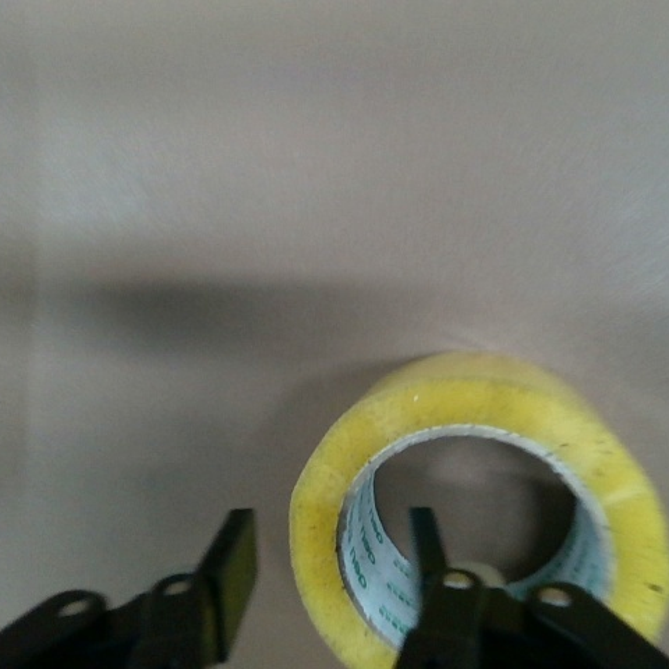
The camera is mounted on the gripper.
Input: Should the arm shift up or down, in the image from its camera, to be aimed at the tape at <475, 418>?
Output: up
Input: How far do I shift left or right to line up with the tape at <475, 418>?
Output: right by 4.2cm
